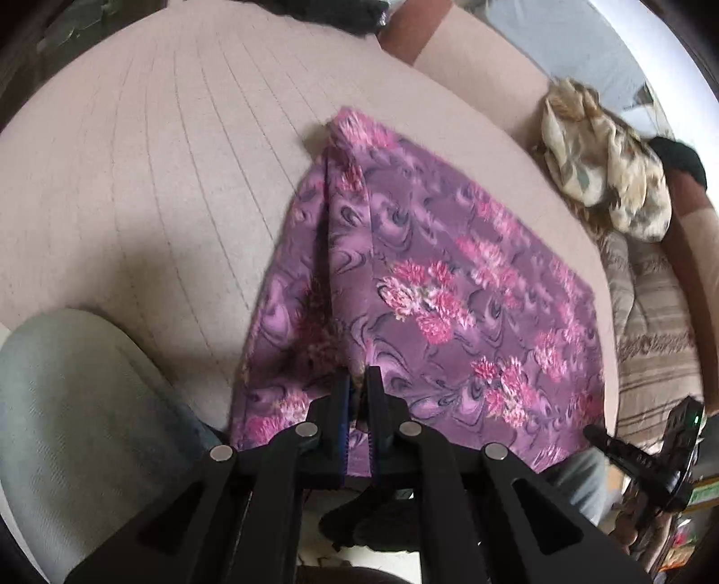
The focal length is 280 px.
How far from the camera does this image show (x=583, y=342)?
10.89 inches

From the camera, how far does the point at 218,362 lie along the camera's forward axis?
0.456 feet

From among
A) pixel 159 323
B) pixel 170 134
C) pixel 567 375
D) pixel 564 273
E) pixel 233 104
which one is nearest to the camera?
pixel 159 323

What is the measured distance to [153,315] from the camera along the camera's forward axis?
4.99 inches

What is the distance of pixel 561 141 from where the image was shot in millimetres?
450

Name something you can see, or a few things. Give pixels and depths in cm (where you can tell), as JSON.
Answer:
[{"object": "quilted beige bed", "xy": [148, 189], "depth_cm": 13.6}, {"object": "purple floral garment", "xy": [431, 288], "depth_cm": 17.2}, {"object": "crumpled cream patterned cloth", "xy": [606, 180]}]

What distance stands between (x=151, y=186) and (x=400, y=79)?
384mm

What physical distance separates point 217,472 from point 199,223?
14.9 cm

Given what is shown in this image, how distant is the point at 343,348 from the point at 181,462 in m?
0.097

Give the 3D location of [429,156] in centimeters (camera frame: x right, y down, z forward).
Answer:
(6.7, -13.6, 23.0)

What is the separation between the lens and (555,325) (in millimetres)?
245

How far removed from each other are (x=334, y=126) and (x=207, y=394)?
20.6cm

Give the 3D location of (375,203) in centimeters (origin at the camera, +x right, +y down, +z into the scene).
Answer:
(1.1, -6.5, 17.6)

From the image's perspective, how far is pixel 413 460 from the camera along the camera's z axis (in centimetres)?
6.5

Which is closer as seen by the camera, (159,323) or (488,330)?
(159,323)

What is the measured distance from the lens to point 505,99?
47.1cm

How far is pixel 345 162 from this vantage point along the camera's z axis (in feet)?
0.583

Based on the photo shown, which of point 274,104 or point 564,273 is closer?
point 274,104
